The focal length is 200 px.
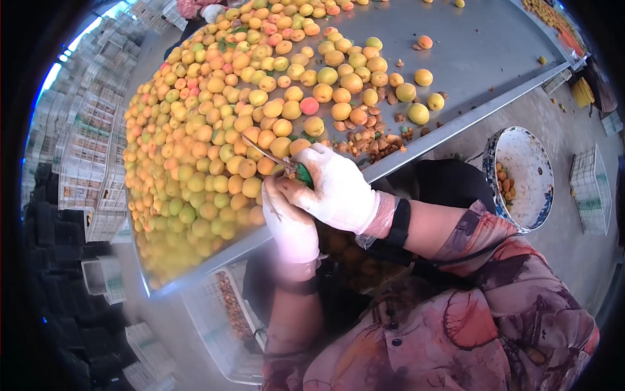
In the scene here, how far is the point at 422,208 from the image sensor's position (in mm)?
237

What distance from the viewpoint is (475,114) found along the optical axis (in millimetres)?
299

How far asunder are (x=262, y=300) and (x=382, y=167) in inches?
13.10

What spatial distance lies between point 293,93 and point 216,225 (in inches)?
13.29

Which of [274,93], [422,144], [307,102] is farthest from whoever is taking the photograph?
[274,93]

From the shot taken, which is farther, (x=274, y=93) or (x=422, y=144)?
(x=274, y=93)

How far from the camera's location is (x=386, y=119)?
379 mm

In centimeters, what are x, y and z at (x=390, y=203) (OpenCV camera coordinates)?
(8.1, 0.2, 24.5)

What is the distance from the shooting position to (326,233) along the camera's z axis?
21.32 inches

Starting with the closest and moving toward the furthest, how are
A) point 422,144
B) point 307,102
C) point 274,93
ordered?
point 422,144 < point 307,102 < point 274,93

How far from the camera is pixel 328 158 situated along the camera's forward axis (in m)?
0.233

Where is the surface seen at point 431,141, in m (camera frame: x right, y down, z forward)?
(0.184, -0.107, 0.309)

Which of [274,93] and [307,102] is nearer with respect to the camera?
[307,102]

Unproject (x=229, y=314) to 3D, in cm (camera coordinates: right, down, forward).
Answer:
(-44.9, 51.7, 74.0)

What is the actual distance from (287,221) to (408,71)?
44.1 centimetres

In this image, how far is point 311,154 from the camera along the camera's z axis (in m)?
0.228

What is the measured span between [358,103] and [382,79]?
0.080 m

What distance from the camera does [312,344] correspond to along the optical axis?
0.863ft

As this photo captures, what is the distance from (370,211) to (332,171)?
0.219 feet

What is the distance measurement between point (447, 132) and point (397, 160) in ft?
0.385

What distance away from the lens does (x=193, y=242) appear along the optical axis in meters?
0.380

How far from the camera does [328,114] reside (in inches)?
16.76
